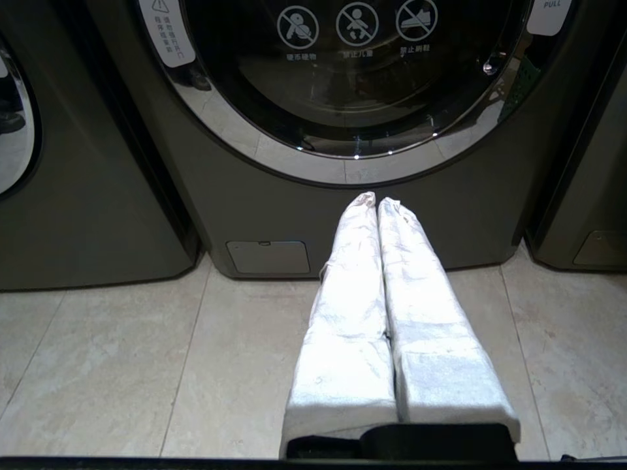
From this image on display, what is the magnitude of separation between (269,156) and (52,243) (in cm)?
51.6

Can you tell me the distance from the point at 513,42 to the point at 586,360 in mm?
591

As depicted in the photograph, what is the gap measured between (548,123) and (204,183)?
1.830 feet

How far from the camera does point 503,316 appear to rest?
0.840m

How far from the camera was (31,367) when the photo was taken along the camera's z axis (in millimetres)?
896

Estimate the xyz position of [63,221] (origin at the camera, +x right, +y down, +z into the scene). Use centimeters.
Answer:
(-47.0, -2.5, 82.7)

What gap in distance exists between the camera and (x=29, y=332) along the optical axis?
0.949 m

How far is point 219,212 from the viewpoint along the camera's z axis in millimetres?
790

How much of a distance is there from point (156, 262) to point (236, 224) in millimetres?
236

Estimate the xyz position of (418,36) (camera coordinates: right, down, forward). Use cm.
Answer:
(13.4, -25.3, 53.5)

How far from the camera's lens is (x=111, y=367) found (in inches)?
34.36

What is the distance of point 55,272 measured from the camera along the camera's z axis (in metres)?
0.951

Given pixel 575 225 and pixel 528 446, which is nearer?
pixel 528 446

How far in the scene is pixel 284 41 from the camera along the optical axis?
547 mm

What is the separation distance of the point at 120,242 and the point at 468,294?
724 millimetres

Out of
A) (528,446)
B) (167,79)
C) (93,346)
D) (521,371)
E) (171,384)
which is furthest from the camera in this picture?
(93,346)

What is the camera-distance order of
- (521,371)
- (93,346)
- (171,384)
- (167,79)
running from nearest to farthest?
(167,79) → (521,371) → (171,384) → (93,346)

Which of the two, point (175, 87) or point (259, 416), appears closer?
point (175, 87)

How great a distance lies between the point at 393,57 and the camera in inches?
21.92

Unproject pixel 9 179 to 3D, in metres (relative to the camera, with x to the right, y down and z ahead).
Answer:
(-0.507, -0.092, 0.739)

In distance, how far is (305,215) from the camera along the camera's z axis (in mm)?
779

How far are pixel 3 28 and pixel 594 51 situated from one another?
0.772 metres

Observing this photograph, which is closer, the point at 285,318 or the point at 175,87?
the point at 175,87
